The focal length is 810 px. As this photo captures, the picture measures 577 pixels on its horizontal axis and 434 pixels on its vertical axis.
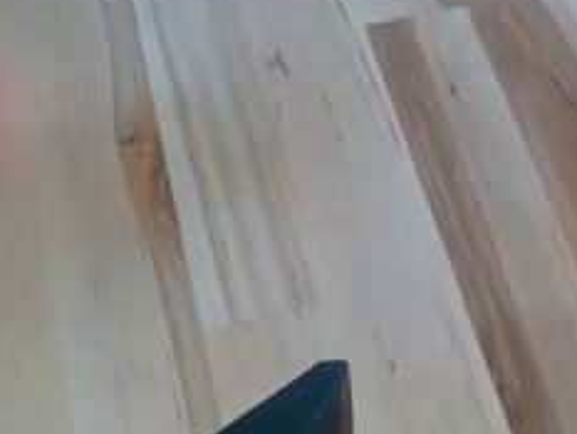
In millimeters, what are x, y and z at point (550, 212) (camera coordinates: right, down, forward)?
(98, -2, 286)

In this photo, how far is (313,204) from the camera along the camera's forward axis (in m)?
0.30

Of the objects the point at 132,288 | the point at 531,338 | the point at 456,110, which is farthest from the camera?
the point at 456,110

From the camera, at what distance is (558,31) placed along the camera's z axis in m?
0.33

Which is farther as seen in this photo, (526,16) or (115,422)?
(526,16)

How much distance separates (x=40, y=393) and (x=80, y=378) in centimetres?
1.3

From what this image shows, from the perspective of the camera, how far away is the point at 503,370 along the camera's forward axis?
26.0 centimetres

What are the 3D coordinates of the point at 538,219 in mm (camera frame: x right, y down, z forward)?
(92, 1, 285)

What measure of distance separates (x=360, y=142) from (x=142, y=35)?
0.10 meters

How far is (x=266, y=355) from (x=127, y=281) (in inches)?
2.19

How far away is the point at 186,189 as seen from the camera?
305mm

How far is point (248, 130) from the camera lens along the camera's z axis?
315 mm

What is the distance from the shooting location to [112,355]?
277 millimetres

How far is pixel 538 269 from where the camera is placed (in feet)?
0.91

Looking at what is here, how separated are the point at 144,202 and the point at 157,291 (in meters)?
0.04

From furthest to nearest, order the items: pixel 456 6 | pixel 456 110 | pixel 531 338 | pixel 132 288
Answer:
pixel 456 6, pixel 456 110, pixel 132 288, pixel 531 338

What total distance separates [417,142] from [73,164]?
127mm

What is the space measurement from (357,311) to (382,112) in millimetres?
83

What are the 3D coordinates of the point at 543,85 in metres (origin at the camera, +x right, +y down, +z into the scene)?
(0.103, -0.053, 0.313)

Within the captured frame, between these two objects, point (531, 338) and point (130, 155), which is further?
point (130, 155)

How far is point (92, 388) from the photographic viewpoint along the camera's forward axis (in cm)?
27.3

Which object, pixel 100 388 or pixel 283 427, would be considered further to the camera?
pixel 100 388

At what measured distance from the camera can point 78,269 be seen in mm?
294
